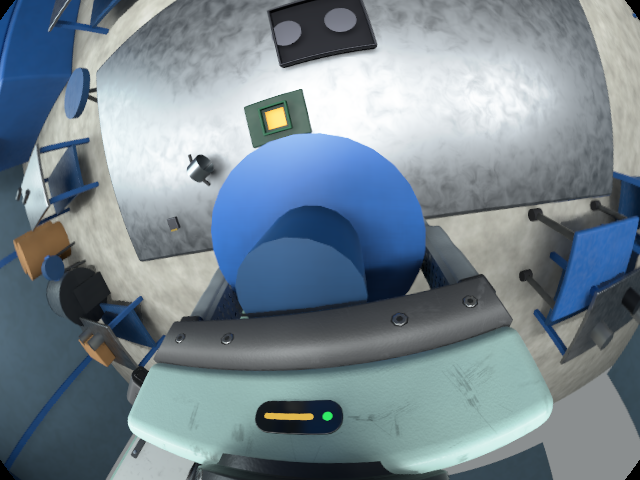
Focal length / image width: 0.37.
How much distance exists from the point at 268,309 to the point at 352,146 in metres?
0.07

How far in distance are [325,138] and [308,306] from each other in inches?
2.40

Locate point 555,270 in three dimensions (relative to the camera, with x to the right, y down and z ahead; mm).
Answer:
(2305, 299, 1444)

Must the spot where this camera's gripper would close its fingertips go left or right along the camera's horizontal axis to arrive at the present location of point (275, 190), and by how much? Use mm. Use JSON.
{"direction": "left", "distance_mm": 23}

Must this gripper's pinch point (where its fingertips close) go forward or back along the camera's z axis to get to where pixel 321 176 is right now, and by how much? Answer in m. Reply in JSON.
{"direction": "back", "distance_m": 0.063}

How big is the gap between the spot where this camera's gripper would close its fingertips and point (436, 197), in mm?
614

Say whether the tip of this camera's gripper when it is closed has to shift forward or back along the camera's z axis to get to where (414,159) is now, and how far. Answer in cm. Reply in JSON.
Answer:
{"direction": "forward", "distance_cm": 45.7}

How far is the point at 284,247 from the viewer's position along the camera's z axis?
0.06 m

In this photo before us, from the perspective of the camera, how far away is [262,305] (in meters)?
0.07

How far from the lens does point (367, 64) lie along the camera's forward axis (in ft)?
1.71

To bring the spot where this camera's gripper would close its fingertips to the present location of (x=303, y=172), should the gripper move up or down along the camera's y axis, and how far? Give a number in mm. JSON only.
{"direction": "up", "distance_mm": 24}

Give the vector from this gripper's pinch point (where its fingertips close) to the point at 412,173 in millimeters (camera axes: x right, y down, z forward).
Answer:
(265, -192, 475)

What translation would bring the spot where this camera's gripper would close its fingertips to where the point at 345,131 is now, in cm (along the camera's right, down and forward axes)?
(6.8, -30.5, 45.8)

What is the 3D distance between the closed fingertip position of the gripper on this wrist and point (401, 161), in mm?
566

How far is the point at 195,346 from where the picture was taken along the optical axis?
0.06 metres

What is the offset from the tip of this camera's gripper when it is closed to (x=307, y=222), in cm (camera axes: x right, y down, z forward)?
(-0.9, -0.3, -7.8)

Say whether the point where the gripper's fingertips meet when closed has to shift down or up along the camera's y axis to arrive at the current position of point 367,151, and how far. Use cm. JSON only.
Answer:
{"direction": "up", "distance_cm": 3.2}

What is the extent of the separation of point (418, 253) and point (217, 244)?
0.308ft

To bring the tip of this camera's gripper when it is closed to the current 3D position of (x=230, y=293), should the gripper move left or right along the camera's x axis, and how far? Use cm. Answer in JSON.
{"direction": "left", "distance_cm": 5.1}

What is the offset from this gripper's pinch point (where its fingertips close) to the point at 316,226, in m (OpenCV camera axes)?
(-0.006, -0.002, -0.081)
